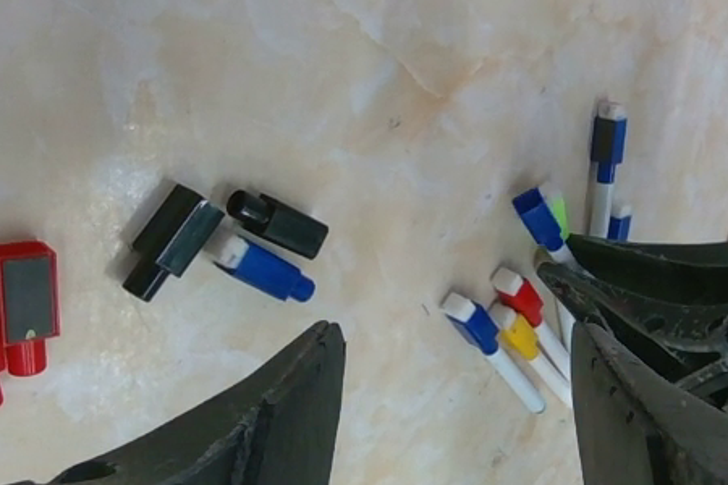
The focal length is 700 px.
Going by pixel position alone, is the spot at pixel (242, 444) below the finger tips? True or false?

True.

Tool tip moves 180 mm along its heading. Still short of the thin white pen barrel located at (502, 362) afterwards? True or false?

False.

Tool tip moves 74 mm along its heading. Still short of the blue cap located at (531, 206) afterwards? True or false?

True.

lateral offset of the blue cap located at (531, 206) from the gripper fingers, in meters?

Right by 0.034 m.

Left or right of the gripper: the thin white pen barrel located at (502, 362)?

Right.

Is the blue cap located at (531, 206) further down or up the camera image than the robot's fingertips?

Up.

